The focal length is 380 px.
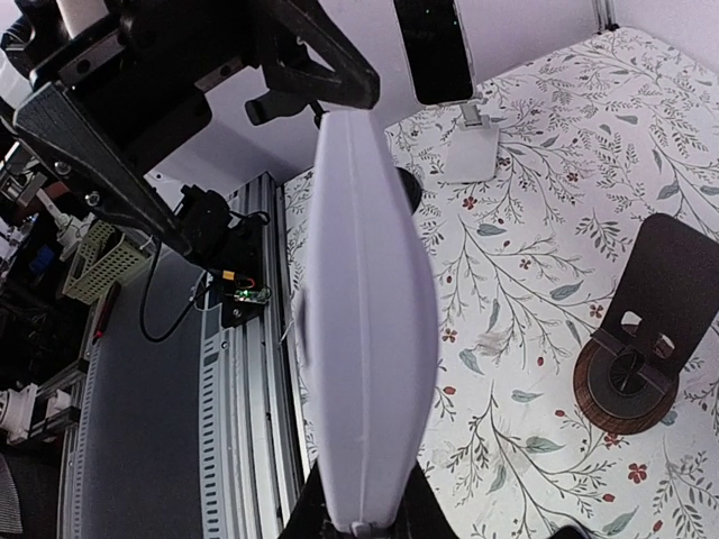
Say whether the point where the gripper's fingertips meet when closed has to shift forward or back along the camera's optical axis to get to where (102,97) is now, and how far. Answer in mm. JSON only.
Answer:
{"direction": "forward", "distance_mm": 27}

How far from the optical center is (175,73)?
138 millimetres

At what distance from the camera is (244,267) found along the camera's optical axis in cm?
51.9

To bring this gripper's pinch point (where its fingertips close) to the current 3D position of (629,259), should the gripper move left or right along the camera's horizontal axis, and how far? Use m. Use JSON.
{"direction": "right", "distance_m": 0.166}

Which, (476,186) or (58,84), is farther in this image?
(476,186)

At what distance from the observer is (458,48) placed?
36.4 centimetres

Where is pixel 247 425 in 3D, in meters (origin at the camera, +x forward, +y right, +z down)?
(0.399, -0.129, 0.180)

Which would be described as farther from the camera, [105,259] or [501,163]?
[105,259]

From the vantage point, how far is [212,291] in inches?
22.18

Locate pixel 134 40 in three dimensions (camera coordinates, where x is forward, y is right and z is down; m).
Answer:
(0.109, -0.085, -0.085)

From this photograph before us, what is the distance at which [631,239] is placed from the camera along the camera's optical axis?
0.309 m

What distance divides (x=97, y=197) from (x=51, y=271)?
345.0 centimetres

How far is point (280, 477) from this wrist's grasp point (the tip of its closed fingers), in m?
0.310

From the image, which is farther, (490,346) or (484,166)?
(484,166)

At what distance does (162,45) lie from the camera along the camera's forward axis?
11.9 cm

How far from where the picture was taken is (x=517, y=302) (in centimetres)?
33.9

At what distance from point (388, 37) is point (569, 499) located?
0.641 m

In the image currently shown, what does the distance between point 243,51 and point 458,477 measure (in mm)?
331

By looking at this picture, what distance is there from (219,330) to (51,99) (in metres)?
0.453

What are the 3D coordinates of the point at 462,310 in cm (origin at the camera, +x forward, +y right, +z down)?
(36.1, 9.8, 4.2)

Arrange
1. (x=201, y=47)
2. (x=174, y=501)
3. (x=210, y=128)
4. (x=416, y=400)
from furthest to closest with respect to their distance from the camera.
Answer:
(x=210, y=128), (x=174, y=501), (x=201, y=47), (x=416, y=400)

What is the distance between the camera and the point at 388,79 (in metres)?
0.593

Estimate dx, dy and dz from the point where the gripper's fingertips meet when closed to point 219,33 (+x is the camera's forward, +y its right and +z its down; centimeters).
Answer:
(4.8, -6.4, -15.7)

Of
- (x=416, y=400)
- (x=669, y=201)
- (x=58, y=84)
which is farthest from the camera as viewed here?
(x=669, y=201)

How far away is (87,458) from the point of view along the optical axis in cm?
50.4

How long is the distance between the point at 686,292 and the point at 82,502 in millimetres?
823

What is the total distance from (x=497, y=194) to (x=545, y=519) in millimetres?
337
